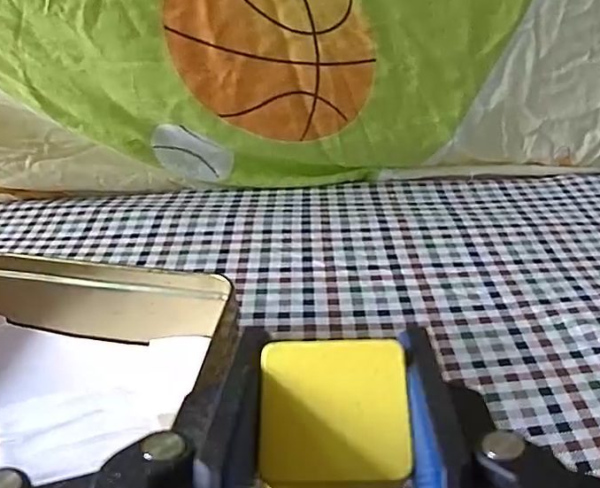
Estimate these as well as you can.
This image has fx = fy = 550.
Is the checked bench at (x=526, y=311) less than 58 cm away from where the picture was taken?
Yes.

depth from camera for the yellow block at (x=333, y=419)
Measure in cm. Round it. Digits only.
10

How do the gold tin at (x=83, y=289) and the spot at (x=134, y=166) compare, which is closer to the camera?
gold tin at (x=83, y=289)

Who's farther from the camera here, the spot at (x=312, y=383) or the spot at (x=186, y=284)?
spot at (x=186, y=284)

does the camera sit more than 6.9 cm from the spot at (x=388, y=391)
Yes.

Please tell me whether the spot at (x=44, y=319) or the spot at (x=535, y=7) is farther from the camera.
spot at (x=535, y=7)

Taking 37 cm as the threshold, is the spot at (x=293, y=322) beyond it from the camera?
No.

